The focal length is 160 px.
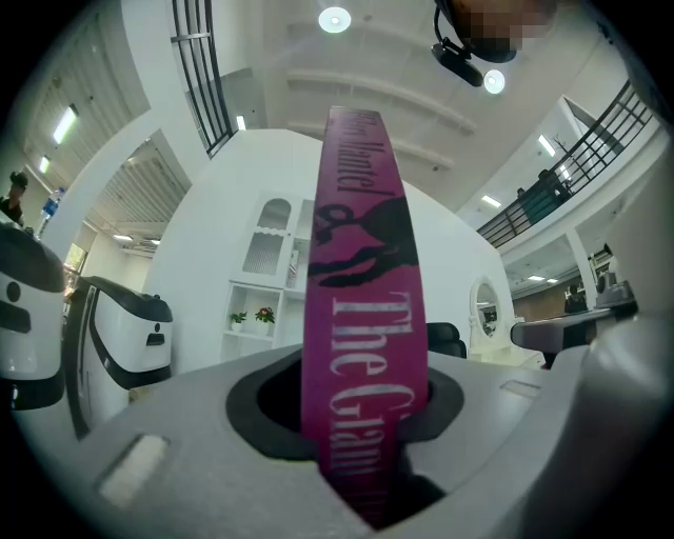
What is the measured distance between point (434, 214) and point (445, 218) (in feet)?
0.622

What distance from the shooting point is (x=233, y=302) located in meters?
0.745

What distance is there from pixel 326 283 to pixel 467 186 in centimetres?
539.4

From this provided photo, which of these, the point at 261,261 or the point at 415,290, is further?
the point at 261,261

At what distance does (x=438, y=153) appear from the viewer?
3112mm

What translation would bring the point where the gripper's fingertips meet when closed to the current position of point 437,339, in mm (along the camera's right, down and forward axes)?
(731, 486, 902)

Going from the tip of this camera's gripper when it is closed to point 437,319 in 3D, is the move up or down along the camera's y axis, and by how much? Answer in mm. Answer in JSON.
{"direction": "down", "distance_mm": 393}

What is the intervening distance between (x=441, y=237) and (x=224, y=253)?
2.090m

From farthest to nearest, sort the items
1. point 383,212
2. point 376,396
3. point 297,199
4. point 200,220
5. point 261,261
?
1. point 200,220
2. point 297,199
3. point 261,261
4. point 383,212
5. point 376,396

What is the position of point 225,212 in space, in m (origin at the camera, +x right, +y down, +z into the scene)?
(-1.002, -0.494, 1.208)

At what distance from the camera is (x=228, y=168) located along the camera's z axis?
1431 millimetres

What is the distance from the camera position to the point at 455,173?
333.5 cm

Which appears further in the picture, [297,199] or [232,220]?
[232,220]

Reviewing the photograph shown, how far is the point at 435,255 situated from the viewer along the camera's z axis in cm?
144.5

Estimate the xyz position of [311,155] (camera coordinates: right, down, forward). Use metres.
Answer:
(-0.335, -1.394, 1.722)

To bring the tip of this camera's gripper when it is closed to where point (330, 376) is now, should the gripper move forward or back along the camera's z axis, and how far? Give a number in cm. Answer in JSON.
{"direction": "back", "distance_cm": 5.5}

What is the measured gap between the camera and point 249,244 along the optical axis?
826 millimetres

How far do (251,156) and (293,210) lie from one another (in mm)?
1388

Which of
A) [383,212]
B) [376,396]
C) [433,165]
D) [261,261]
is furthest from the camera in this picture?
[433,165]

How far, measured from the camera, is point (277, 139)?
1.800 m

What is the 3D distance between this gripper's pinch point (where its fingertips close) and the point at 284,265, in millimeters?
778

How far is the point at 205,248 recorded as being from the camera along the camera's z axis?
105.7 centimetres

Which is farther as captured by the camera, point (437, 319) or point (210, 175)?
point (210, 175)

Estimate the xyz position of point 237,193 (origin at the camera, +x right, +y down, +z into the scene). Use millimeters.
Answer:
(-974, -719, 1308)

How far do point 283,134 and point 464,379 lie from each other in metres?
2.869

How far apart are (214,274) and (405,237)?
1327 millimetres

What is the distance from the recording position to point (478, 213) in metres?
3.522
